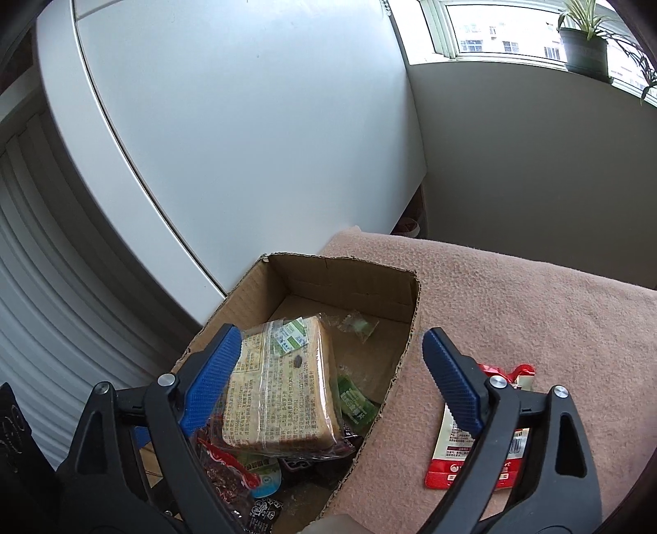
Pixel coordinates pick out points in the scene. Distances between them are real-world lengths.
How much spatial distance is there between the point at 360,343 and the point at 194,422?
0.570 feet

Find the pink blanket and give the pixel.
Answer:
[534, 312]

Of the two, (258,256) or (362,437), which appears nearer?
(362,437)

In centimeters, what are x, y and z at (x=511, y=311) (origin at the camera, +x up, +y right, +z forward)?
(-4.9, 16.8, 18.6)

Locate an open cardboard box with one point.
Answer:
(412, 312)

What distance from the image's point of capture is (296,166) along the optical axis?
0.287 metres

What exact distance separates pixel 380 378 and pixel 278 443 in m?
0.099

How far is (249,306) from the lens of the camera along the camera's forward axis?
0.249 m

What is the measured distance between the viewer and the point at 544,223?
20.33 inches

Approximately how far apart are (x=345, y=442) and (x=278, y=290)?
0.185 metres

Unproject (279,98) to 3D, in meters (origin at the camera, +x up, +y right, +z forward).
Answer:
(0.183, -0.057, 0.242)

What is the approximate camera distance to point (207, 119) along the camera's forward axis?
0.185 metres

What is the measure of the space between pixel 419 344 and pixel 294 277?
0.144m

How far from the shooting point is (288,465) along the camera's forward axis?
135 millimetres

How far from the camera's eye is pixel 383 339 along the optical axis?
0.699 ft

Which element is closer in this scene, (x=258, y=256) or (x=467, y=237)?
(x=258, y=256)

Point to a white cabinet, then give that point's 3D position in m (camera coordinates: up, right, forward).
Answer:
(246, 143), at (0.116, -0.083, 0.226)

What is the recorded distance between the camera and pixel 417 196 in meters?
0.724

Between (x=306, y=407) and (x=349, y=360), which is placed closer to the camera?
(x=306, y=407)

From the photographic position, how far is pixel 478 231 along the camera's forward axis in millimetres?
683
